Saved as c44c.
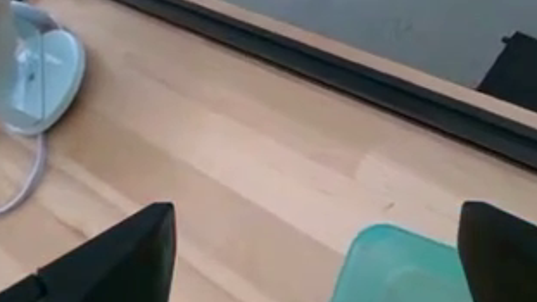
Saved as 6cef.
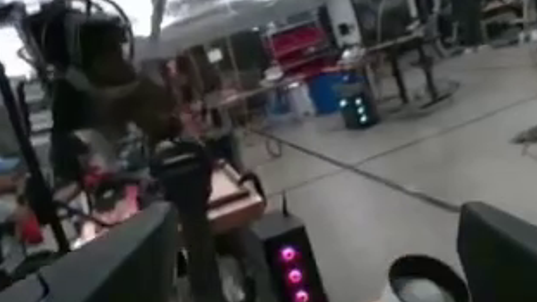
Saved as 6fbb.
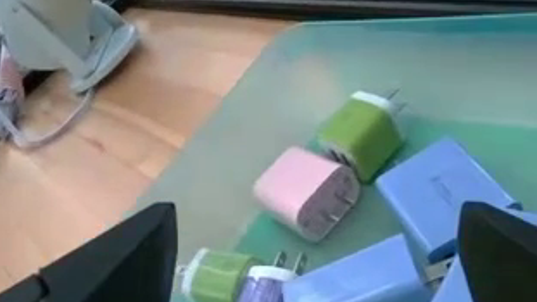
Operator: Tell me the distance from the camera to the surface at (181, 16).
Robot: roughly 25 inches
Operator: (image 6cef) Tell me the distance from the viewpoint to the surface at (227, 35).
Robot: roughly 218 inches
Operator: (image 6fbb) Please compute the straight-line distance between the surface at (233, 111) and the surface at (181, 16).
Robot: roughly 14 inches
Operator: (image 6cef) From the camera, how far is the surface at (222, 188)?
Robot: roughly 94 inches
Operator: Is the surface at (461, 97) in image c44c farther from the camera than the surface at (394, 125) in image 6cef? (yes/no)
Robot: no
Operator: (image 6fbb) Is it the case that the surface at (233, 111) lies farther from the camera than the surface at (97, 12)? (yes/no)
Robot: no
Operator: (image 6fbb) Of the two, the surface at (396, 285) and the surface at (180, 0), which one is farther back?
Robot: the surface at (180, 0)
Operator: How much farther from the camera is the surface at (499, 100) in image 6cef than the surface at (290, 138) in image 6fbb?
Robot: 209 inches
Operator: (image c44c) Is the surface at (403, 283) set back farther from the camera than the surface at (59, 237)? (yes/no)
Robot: no
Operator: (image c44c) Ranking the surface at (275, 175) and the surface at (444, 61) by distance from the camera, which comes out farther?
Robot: the surface at (444, 61)
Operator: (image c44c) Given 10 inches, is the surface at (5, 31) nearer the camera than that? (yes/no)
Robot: no
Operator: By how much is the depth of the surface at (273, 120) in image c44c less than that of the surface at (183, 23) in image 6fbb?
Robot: 8 inches
